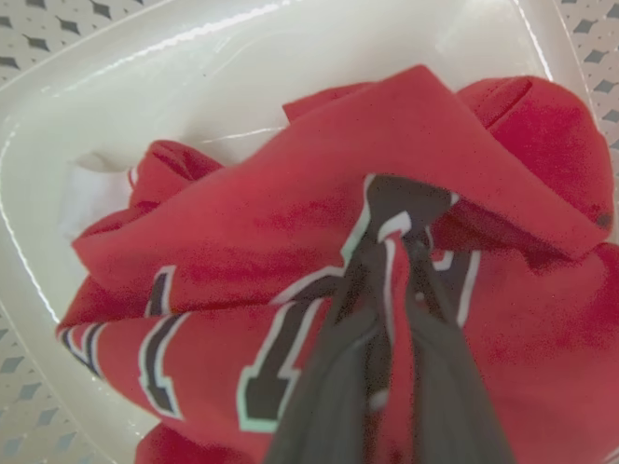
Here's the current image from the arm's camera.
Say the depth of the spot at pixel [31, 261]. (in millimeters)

205

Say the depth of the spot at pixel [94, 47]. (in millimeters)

189

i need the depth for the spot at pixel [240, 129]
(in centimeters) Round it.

20

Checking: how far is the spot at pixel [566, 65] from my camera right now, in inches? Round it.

7

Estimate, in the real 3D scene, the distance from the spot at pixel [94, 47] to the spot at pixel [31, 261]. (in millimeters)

88

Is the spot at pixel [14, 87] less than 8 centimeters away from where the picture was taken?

No

